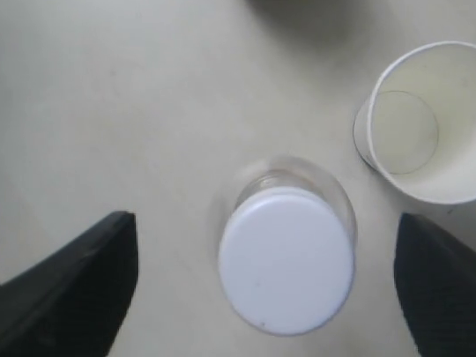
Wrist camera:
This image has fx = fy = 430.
| fingertips to the white paper cup seen at (449, 123) along approach axis (cm) | 15 |
| the white paper cup seen at (449, 123) offset from gripper (L/R) (cm; use signs: + is right) | +11 |
